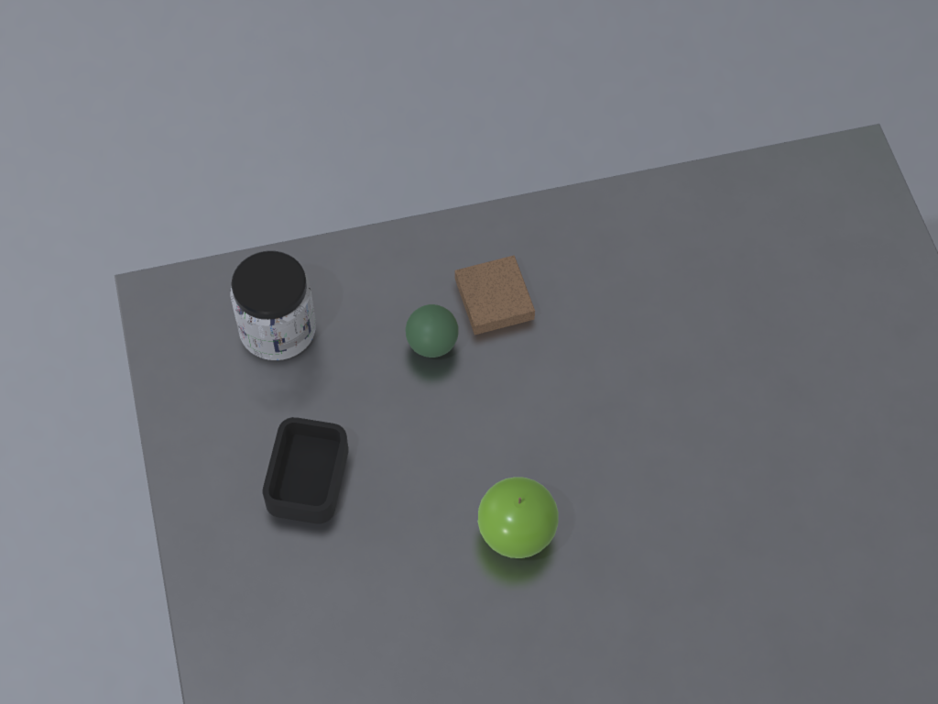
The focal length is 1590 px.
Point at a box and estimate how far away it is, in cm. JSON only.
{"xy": [495, 294], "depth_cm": 172.9}
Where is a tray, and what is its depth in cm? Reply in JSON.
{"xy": [306, 470], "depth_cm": 164.5}
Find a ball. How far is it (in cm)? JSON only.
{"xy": [431, 331], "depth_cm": 166.8}
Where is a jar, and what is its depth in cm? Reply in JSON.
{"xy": [273, 305], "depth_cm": 162.7}
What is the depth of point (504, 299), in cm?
172.6
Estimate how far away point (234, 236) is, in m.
2.80
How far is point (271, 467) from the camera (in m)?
1.61
